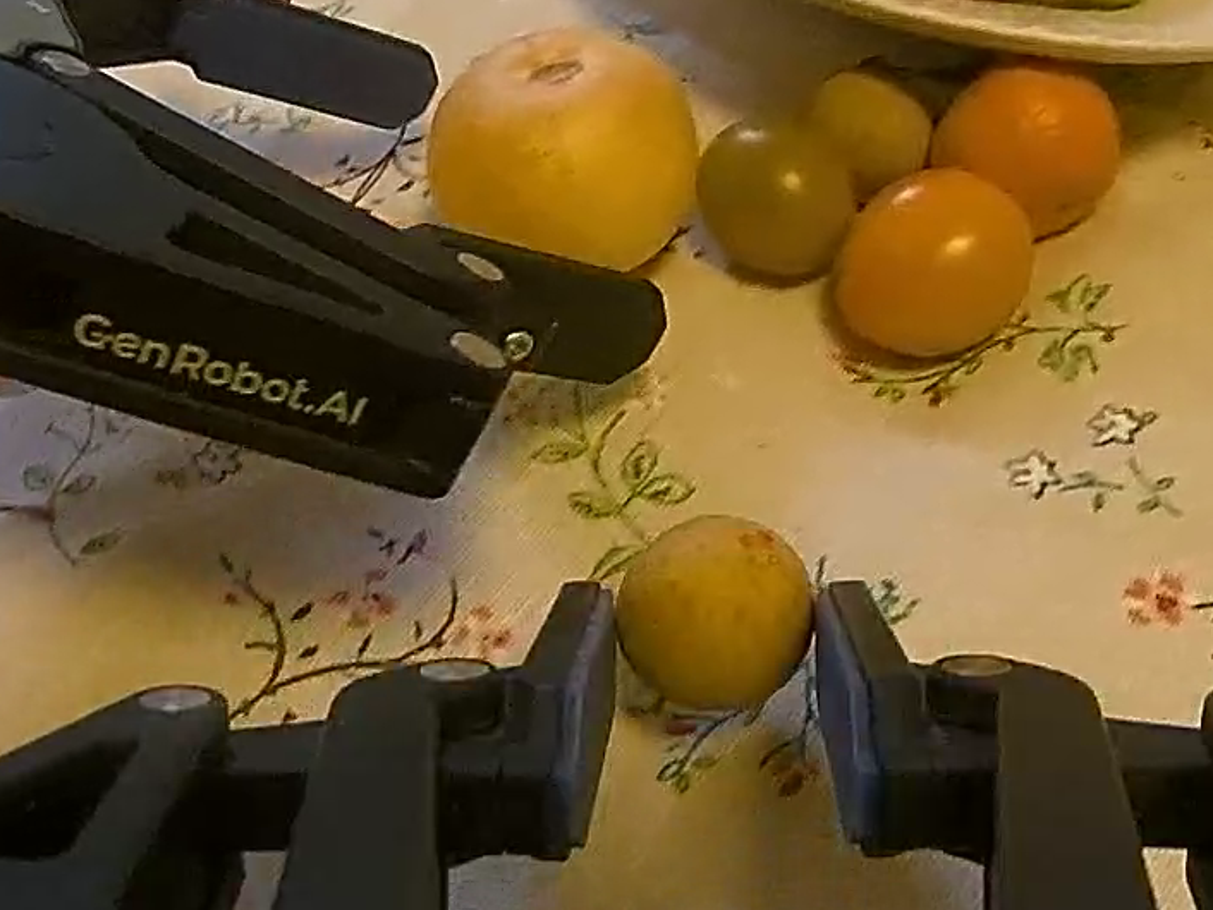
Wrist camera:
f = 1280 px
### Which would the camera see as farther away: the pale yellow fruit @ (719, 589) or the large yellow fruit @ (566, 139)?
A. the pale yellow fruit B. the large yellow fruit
B

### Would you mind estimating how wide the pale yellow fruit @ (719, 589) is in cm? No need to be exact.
2 cm.

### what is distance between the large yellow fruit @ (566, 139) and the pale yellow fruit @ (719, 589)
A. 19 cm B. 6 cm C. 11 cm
C

